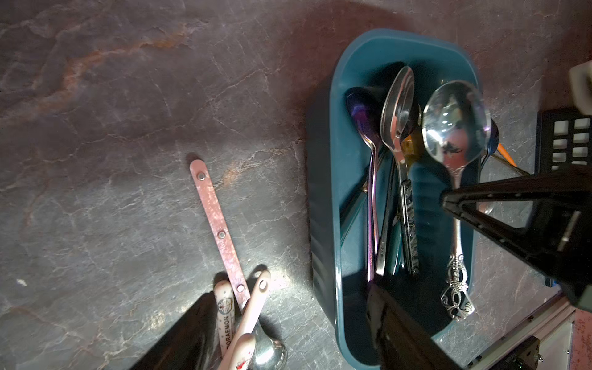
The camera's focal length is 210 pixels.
the spoon located at (457, 124) L-R distance from jaws (mm)	144 right
the spoon located at (457, 124) range from camera (mm)	182
Up or down in image to aim the jaws at the spoon located at (457, 124)	up
